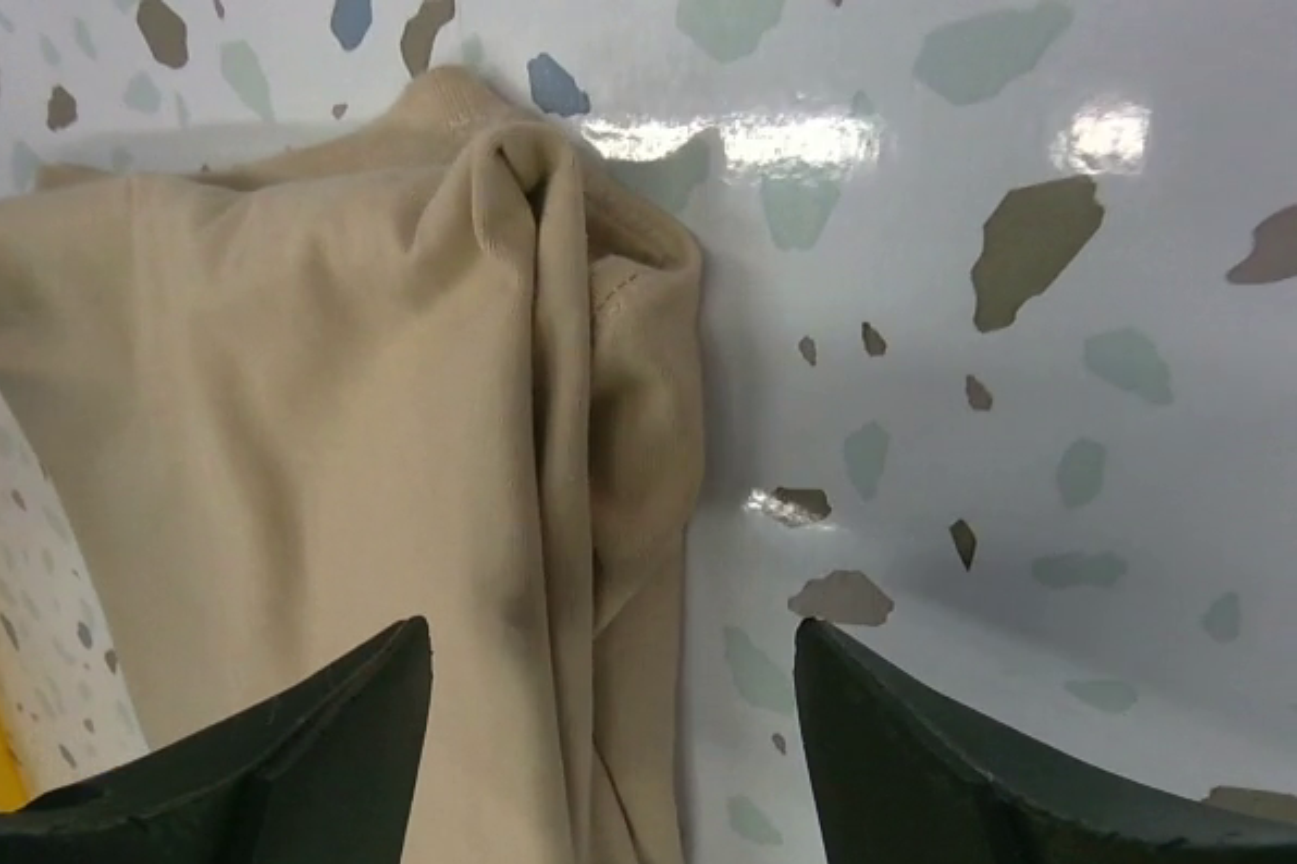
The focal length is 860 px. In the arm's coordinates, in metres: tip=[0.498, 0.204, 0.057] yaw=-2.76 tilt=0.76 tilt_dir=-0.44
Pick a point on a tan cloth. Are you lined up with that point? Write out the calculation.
Tan cloth: at (336, 390)
Spot straight below the gripper: (717, 565)
Error right in the picture ≈ -0.085 m
Error up in the picture ≈ 0.032 m
Picture right, in the arm's axes = (cos(yaw), sin(yaw)) = (cos(-2.76), sin(-2.76)) = (-0.928, -0.372)
Picture up, in the arm's axes = (-sin(yaw), cos(yaw)) = (0.372, -0.928)
Move = error right × picture right + error up × picture up = -0.085 × (-0.928, -0.372) + 0.032 × (0.372, -0.928) = (0.091, 0.002) m
New position = tip + move = (0.498, 0.204) + (0.091, 0.002) = (0.589, 0.206) m
Distance to move = √(0.091² + 0.002²) = 0.091 m
Lined up (within 0.02 m)? 0.091 ≥ 0.02, so no
